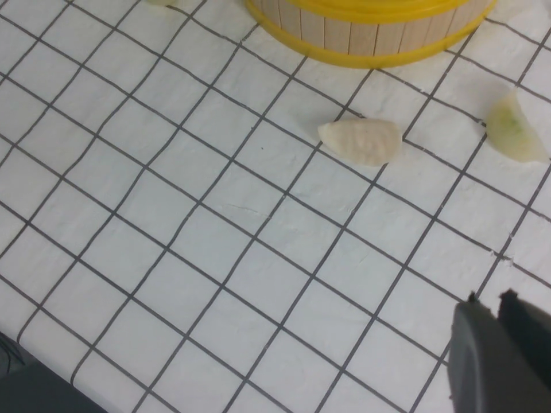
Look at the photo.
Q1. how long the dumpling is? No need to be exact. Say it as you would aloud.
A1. six centimetres

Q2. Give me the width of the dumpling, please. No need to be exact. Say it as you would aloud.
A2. three centimetres

